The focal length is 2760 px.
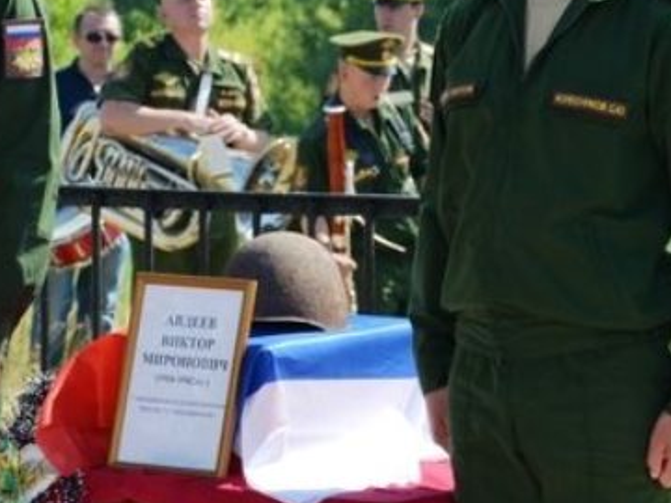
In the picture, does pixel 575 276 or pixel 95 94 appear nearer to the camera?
pixel 575 276

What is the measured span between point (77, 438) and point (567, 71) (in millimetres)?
1194

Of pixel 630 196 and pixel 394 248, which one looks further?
pixel 394 248

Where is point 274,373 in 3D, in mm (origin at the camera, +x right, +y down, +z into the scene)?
(-111, 224, 5065)

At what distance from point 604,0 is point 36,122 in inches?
59.3

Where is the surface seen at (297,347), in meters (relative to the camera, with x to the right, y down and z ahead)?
(-0.07, 0.18, 5.12)

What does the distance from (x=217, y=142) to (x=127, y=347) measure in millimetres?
6934

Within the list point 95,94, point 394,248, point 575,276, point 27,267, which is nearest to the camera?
point 575,276

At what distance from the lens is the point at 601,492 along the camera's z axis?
15.4ft

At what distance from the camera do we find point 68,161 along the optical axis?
40.6 feet

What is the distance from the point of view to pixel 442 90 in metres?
5.04

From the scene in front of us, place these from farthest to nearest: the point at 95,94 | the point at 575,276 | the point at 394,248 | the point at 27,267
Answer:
the point at 95,94, the point at 394,248, the point at 27,267, the point at 575,276

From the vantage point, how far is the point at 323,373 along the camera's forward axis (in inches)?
203

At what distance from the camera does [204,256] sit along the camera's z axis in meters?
8.19

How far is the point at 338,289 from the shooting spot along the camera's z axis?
212 inches

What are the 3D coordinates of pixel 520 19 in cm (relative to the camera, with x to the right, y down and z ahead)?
(33, -42, 493)

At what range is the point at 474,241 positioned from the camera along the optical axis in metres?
4.83

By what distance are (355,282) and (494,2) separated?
4816mm

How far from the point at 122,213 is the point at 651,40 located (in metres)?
6.61

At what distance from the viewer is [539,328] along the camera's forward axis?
15.6 feet

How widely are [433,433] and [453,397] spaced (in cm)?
20

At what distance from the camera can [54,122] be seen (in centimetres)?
585

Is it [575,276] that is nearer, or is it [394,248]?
[575,276]
